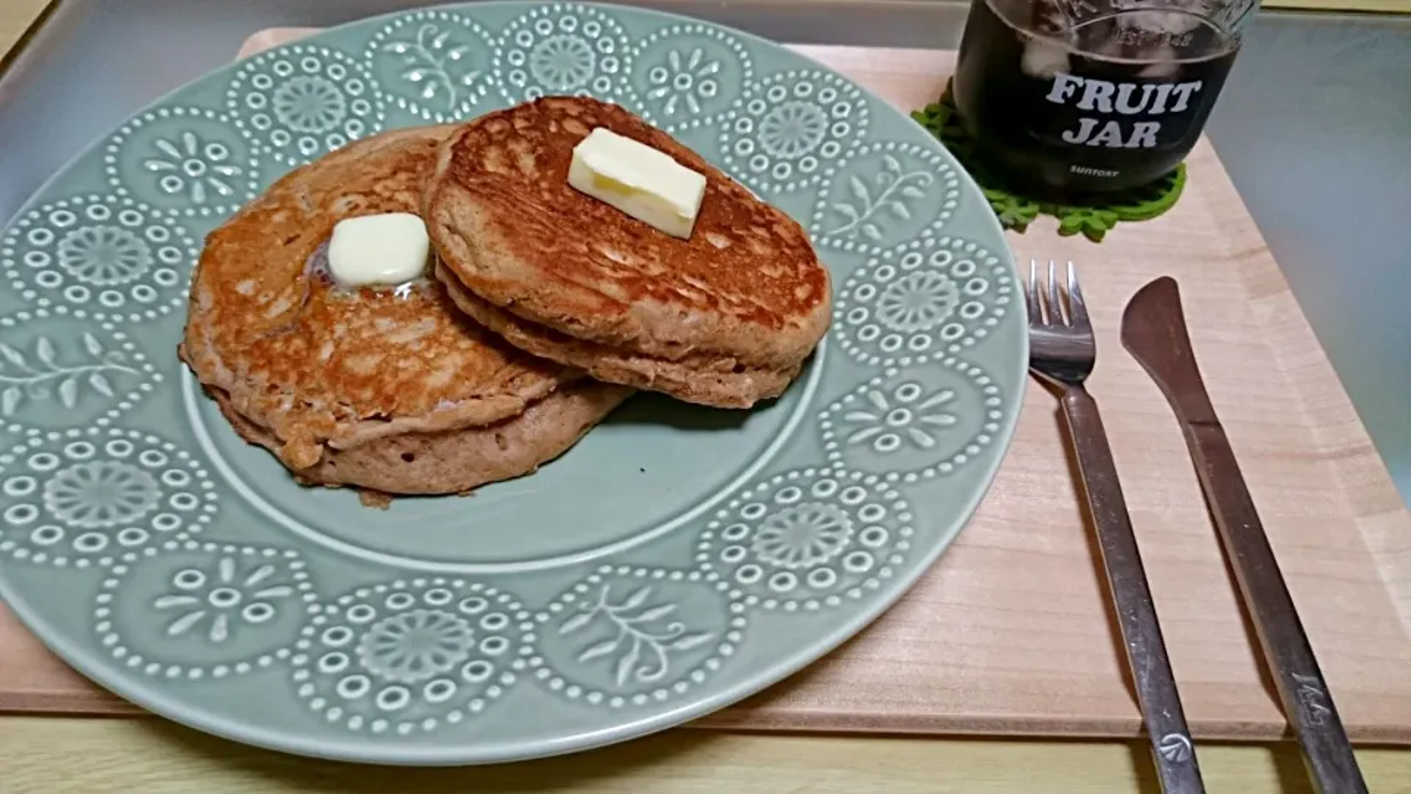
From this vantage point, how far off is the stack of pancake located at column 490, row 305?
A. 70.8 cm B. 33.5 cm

B.

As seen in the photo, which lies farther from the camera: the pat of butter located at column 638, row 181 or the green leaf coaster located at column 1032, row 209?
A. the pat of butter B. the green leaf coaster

B.

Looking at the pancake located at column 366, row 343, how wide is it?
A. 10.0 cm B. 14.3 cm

A.

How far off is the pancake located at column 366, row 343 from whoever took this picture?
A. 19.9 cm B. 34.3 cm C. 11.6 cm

B.

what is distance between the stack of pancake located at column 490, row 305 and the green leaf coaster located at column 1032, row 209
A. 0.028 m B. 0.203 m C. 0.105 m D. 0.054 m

B.

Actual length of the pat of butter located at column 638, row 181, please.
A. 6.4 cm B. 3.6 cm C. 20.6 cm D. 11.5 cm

B.

